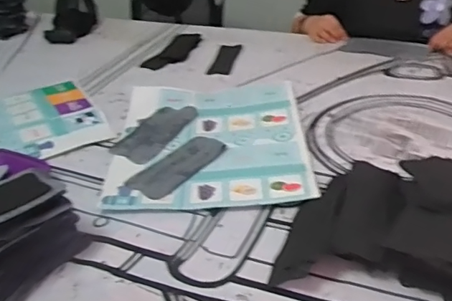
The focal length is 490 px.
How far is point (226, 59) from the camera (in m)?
1.368
